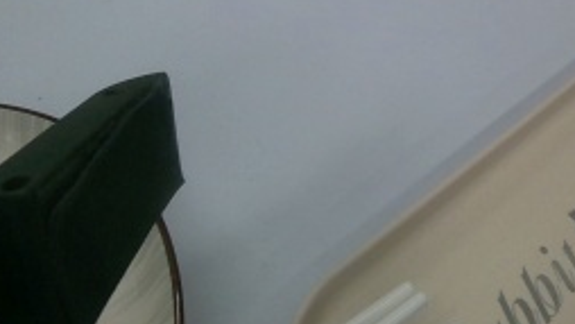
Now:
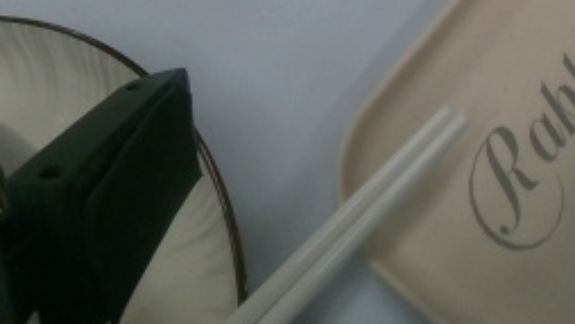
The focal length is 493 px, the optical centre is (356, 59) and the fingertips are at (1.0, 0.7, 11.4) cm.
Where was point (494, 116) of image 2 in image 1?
[450, 318]
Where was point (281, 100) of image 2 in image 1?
[255, 253]
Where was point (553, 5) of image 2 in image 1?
[516, 221]
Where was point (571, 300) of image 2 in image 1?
out of view
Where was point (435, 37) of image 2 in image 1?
[407, 225]
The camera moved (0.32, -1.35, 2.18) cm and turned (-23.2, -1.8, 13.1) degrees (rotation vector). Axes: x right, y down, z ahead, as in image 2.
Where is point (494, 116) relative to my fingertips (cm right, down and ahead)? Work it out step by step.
In image 1: (450, 318)
Lens distortion: small
Corrected for the turn = (450, 318) rotated by (23.2, 1.8, -13.1) degrees = (485, 74)
Disparity in y = 74 - 116 = -42 px
Pixels from centre = 74 - 59 = 15 px
Depth = (focal length · move down - pixels from centre · move ahead) / disparity = (493 · (-1.35) - 15 · 2.18) / (-42) = (-665.55 - 32.7) / (-42) = -698.25 / (-42) = 16.6 cm
Right of the camera = (x - centre x) · depth / focal length = (494 - 356) · 16.6 / 493 = 4.6 cm
Down from the camera = (y - centre y) · depth / focal length = (116 - 59) · 16.6 / 493 = 1.9 cm
Offset = (right, down, depth) - fingertips = (4.6, 1.9, 16.6) - (1.0, 0.7, 11.4) = (3.6, 1.2, 5.2) cm
Between the fingers? no
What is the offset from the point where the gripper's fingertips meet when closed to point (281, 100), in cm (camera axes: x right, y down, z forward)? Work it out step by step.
In image 1: (255, 253)
Lens distortion: small
Corrected for the turn = (255, 253) rotated by (23.2, 1.8, -13.1) degrees = (299, 60)
Disparity in y = 60 - 100 = -40 px
Pixels from centre = 60 - 59 = 1 px
Depth = (focal length · move down - pixels from centre · move ahead) / disparity = (493 · (-1.35) - 1 · 2.18) / (-40) = (-665.55 - 2.18) / (-40) = -667.73 / (-40) = 16.7 cm
Right of the camera = (x - centre x) · depth / focal length = (281 - 356) · 16.7 / 493 = -2.5 cm
Down from the camera = (y - centre y) · depth / focal length = (100 - 59) · 16.7 / 493 = 1.4 cm
Offset = (right, down, depth) - fingertips = (-2.5, 1.4, 16.7) - (1.0, 0.7, 11.4) = (-3.5, 0.7, 5.3) cm
Between the fingers? no
